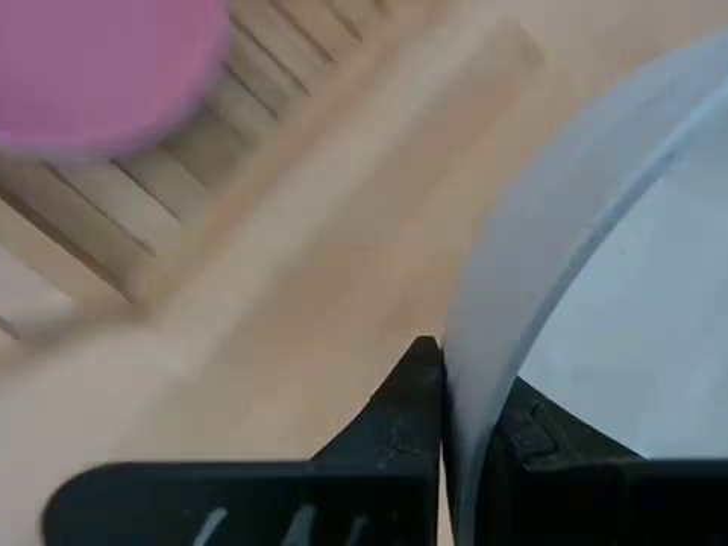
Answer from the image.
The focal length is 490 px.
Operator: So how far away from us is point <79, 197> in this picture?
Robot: It's 0.309 m away.
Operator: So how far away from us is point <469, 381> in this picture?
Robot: It's 0.078 m away.
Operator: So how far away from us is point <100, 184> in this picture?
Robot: It's 0.312 m away.
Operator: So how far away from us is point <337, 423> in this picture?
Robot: It's 0.343 m away.
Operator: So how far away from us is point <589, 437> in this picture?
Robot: It's 0.060 m away.
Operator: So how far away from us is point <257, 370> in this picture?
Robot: It's 0.332 m away.
